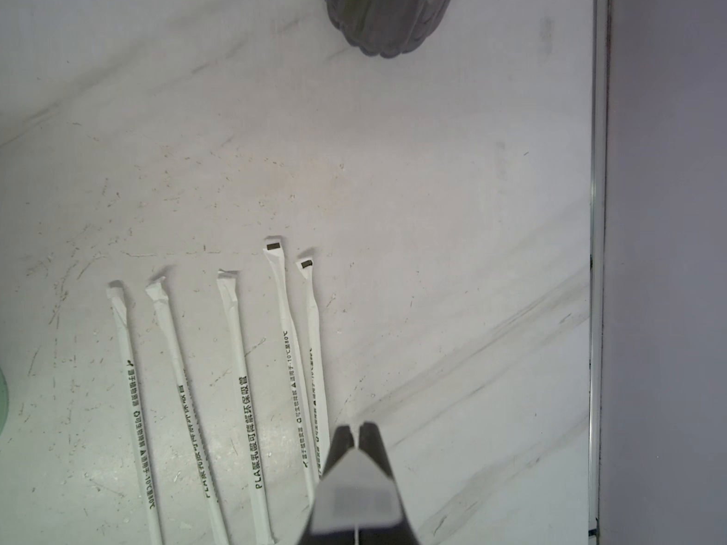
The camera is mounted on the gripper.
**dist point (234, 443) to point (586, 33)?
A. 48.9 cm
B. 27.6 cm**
A

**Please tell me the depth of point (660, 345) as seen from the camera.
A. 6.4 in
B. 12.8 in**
B

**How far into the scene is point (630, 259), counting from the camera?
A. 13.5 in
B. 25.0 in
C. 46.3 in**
A

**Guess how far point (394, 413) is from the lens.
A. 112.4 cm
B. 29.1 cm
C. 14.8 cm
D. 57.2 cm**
B

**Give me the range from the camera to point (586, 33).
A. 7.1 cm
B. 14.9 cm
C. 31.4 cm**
C

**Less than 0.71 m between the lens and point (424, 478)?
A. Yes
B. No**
A

